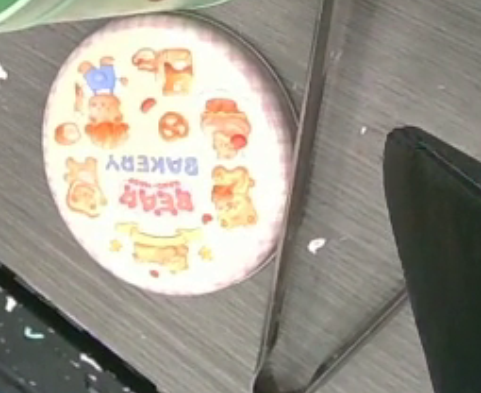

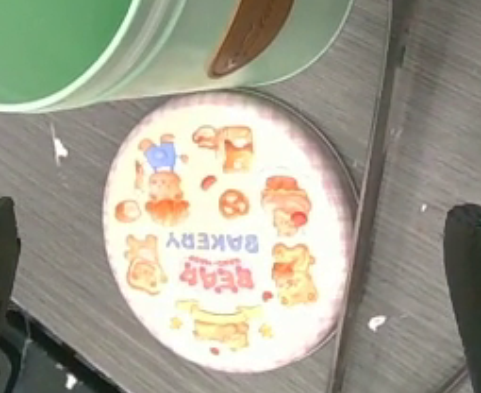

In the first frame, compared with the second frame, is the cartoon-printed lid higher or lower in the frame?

Higher.

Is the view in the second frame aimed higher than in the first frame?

Yes.

